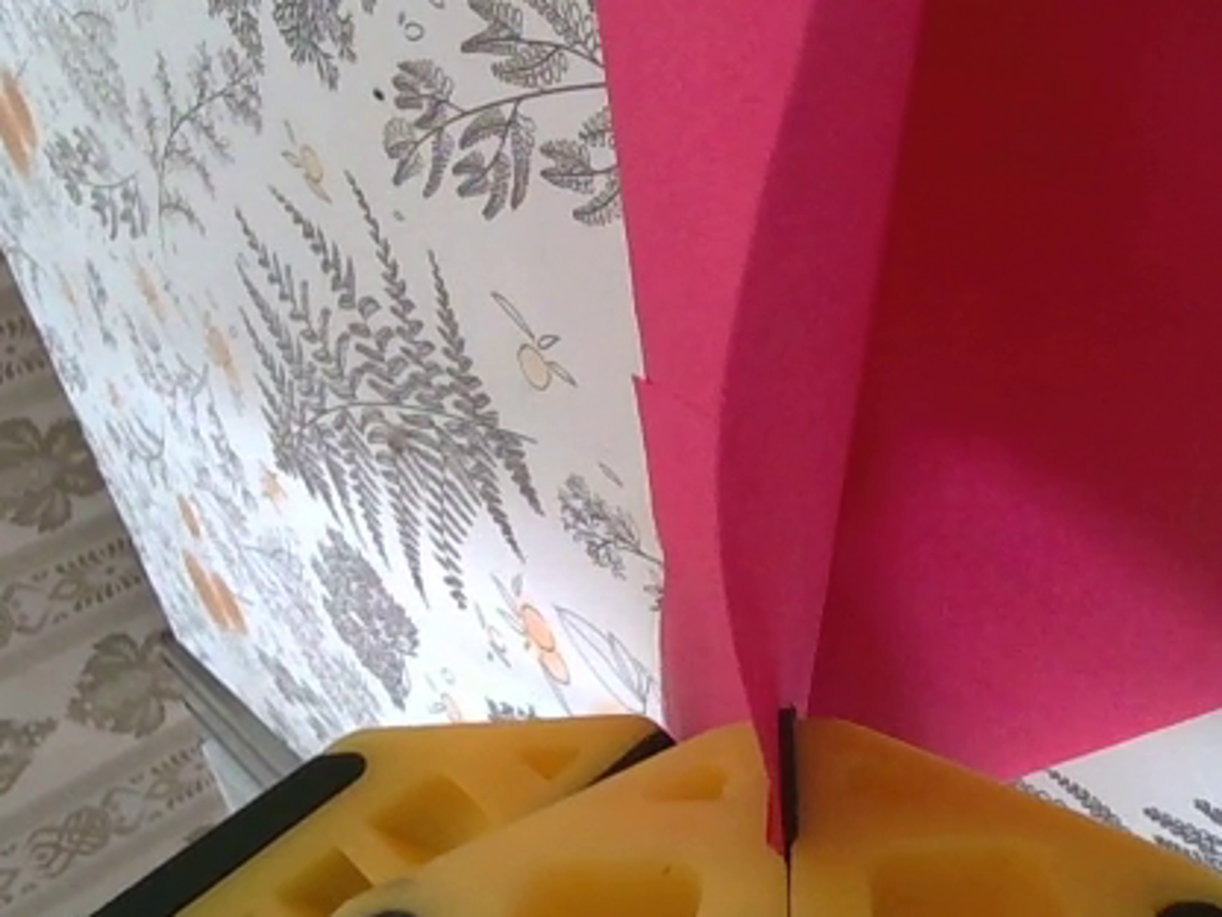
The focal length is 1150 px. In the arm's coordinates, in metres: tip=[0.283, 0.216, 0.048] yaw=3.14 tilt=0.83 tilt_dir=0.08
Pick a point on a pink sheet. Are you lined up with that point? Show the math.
Pink sheet: pixel (1035, 412)
Where the gripper would land if lowered straight down: (1015, 596)
Offset right in the image ≈ 0.000 m
Offset up in the image ≈ 0.020 m
Image right, in the arm's axes = (cos(yaw), sin(yaw)) = (cos(3.14), sin(3.14)) = (-1.000, 0.002)
Image up, in the arm's axes = (-sin(yaw), cos(yaw)) = (-0.002, -1.000)
Move = offset right · image right + offset up · image up = 0.000 · (-1.000, 0.002) + 0.020 · (-0.002, -1.000) = (0.000, -0.020) m
New position = tip + move = (0.283, 0.216) + (0.000, -0.020) = (0.283, 0.196) m
Distance to move = √(0.000² + (-0.020)²) = 0.02000 m
Lined up (within 0.02 m)? 0.02000 ≥ 0.02, so no
